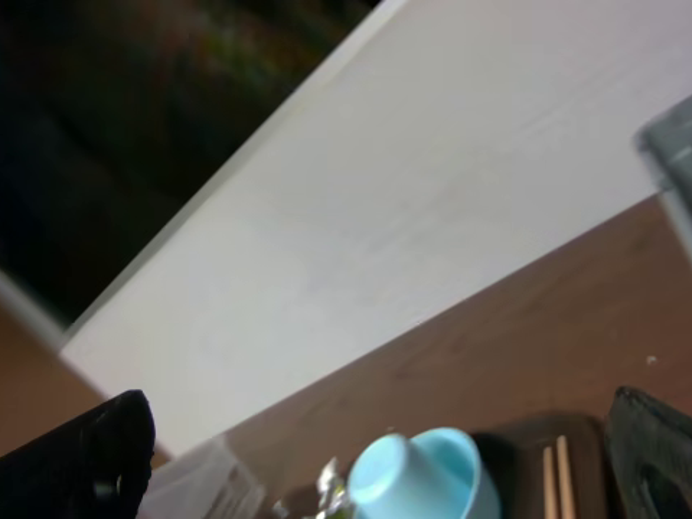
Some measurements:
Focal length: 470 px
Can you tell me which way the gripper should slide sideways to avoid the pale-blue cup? left
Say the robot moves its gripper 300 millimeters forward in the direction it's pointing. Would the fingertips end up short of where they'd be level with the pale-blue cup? nope
